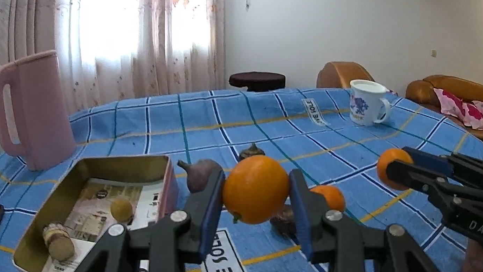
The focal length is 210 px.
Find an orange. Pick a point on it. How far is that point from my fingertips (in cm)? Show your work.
Where the fingertips would meet: at (255, 177), depth ≈ 13.1 cm
Orange: at (256, 189), depth ≈ 10.2 cm
Ahead = object depth − fingertip depth = 10.2 − 13.1 = -2.9 cm
Right of the fingertips ≈ 0.0 cm
Down from the fingertips ≈ -0.1 cm
Straight-line distance = √(ahead² + right² + down²) = √((-2.9)² + 0.0² + (-0.1)²) = 2.9 cm
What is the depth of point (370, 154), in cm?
34.0
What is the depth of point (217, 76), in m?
2.463
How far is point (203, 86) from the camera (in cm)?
219.0
